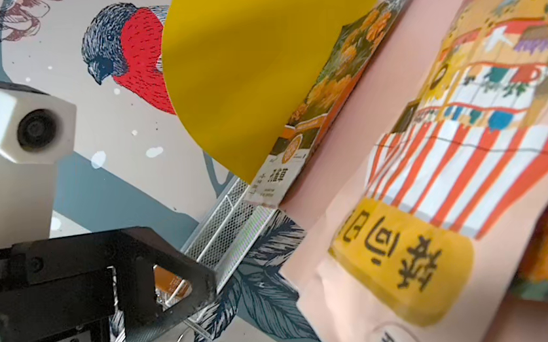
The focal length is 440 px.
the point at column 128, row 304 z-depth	28.2 cm
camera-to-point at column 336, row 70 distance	34.2 cm
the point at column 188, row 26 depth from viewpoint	36.4 cm
